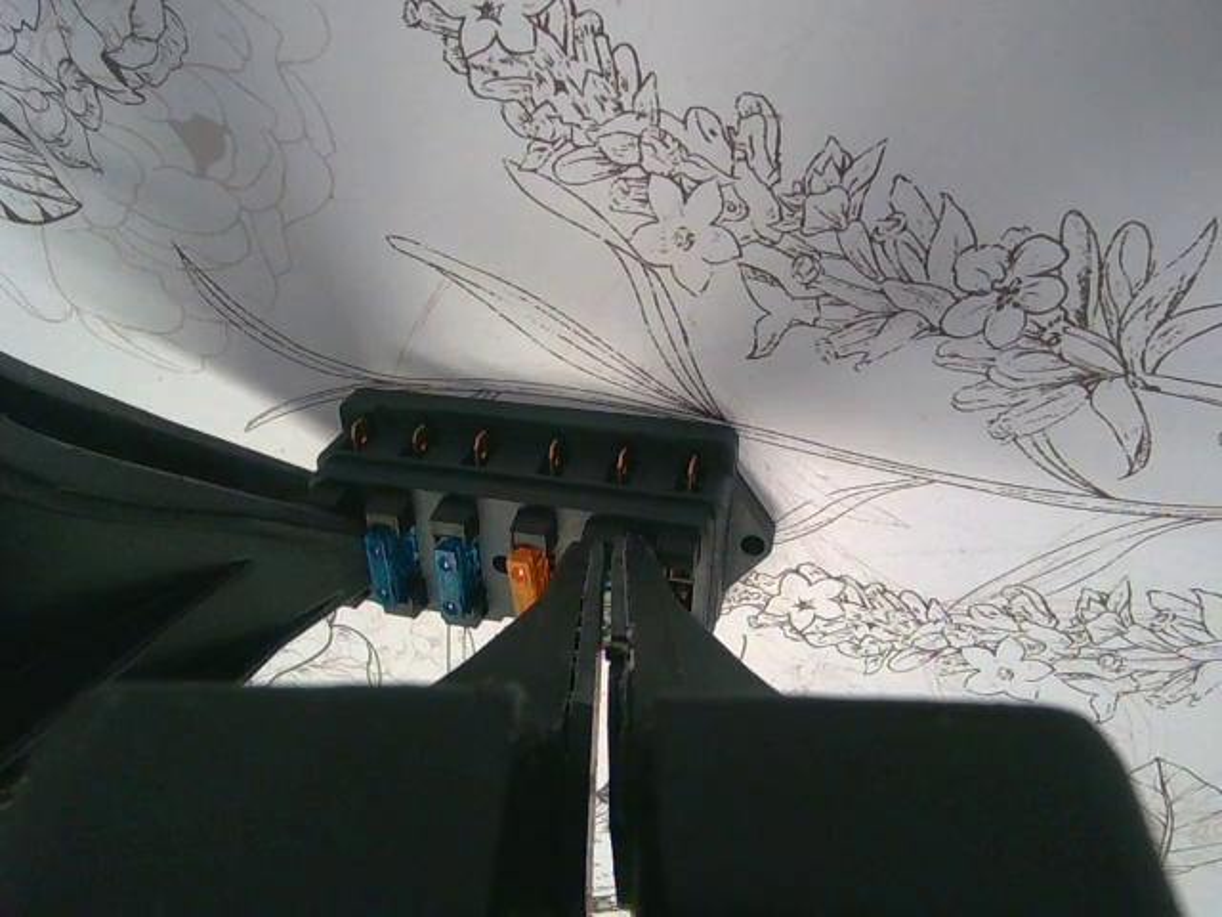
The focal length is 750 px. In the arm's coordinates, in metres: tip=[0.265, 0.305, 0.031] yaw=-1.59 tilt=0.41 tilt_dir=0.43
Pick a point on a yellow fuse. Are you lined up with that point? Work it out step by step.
Yellow fuse: at (527, 564)
Spot straight below the gripper: (621, 468)
Offset right in the picture ≈ -0.013 m
Offset up in the picture ≈ -0.005 m
Picture right, in the arm's axes = (cos(yaw), sin(yaw)) = (cos(-1.59), sin(-1.59)) = (-0.019, -1.000)
Picture up, in the arm's axes = (-sin(yaw), cos(yaw)) = (1.000, -0.019)
Move = offset right · picture right + offset up · picture up = -0.013 · (-0.019, -1.000) + (-0.005) · (1.000, -0.019) = (-0.005, 0.013) m
Target = tip + move = (0.265, 0.305) + (-0.005, 0.013) = (0.260, 0.318) m
Length of the move = √((-0.005)² + 0.013²) = 0.014 m
Lined up (within 0.02 m)? 0.014 < 0.02, so yes
